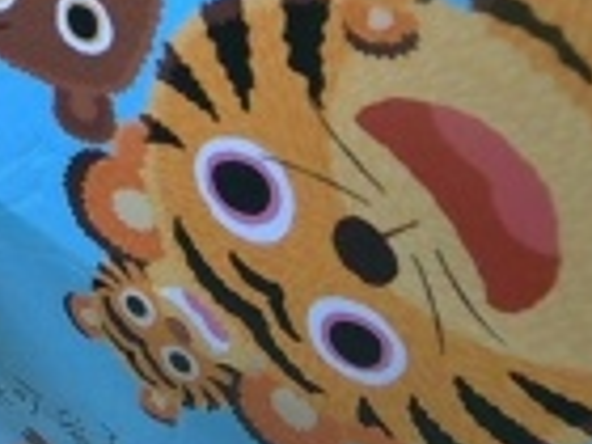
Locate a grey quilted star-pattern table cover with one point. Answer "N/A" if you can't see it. N/A
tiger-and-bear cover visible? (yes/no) yes
